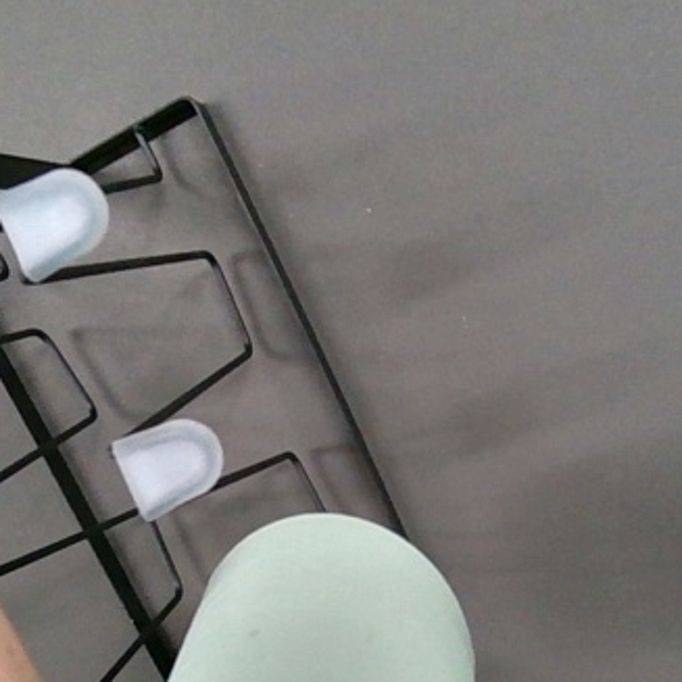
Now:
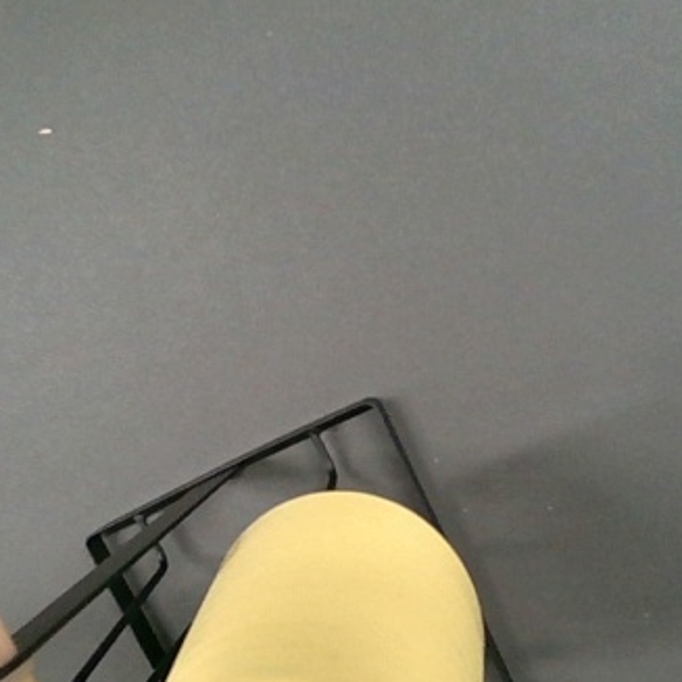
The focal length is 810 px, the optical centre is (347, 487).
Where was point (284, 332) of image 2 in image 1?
[109, 35]
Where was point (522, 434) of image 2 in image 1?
[337, 133]
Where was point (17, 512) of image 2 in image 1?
out of view
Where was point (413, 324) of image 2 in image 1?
[230, 21]
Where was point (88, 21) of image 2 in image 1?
out of view
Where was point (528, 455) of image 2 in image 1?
[344, 155]
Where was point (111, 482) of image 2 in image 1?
out of view
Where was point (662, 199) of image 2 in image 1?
out of view
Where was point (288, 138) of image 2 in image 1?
out of view
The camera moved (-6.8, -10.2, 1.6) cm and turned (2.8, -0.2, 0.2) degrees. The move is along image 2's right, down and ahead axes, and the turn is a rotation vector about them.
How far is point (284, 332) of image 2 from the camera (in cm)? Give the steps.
Same point in image 1: (109, 35)
Lens distortion: small
With the camera's turn undone = (109, 35) rotated by (-2.8, 0.2, -0.2) degrees = (117, 87)
Shift in y = 87 - 332 = -245 px
Pixels from centre = 87 - 487 = -400 px
Depth = (focal length * move down - pixels from centre * move ahead) / shift = (810 * (-10.2) - (-400) * 1.6) / (-245) = (-8262 - (-640)) / (-245) = -7622 / (-245) = 31.1 cm
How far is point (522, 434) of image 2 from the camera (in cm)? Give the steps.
Same point in image 1: (337, 133)
Lens distortion: small
With the camera's turn undone = (337, 133) rotated by (-2.8, 0.2, -0.2) degrees = (339, 179)
Shift in y = 179 - 434 = -255 px
Pixels from centre = 179 - 487 = -308 px
Depth = (focal length * move down - pixels from centre * move ahead) / shift = (810 * (-10.2) - (-308) * 1.6) / (-255) = (-8262 - (-492.8)) / (-255) = -7769.2 / (-255) = 30.5 cm
